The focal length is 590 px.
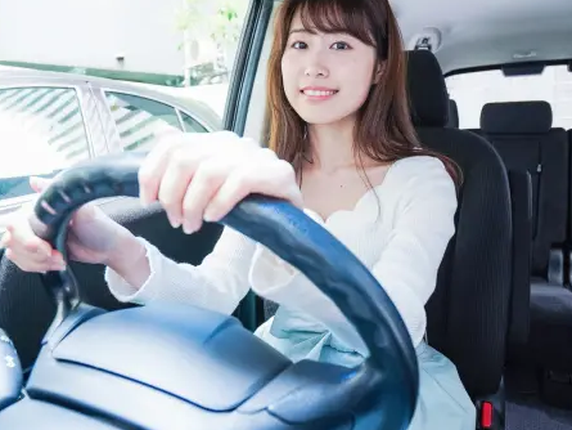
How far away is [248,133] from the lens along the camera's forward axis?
1936 mm

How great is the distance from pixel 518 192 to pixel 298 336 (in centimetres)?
88

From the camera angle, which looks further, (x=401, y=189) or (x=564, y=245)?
(x=564, y=245)

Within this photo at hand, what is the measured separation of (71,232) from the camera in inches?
25.6

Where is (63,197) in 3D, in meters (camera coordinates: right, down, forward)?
(-0.18, -0.01, 0.49)

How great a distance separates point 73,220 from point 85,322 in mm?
151

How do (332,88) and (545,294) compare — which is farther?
(545,294)

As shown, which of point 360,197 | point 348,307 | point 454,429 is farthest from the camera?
point 360,197

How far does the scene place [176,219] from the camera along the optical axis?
43 cm

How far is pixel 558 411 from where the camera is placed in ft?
7.43

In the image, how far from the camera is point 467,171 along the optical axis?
1289 millimetres

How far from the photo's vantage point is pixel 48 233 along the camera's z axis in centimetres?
55

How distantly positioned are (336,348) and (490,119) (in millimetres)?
2607

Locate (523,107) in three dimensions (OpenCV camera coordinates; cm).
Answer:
(128, -58, 310)

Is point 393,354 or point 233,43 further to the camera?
point 233,43

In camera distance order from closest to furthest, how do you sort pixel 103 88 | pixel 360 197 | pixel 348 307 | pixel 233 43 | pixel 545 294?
pixel 348 307 → pixel 360 197 → pixel 103 88 → pixel 233 43 → pixel 545 294

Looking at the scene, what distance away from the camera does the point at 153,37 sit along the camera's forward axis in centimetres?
179

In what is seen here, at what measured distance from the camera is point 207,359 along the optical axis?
451 millimetres

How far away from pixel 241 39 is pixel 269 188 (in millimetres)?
1708

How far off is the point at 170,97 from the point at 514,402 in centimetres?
177

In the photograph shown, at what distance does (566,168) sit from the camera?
115 inches

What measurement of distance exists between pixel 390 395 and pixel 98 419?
21 centimetres

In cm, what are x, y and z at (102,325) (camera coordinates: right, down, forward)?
(-15, 9, 51)
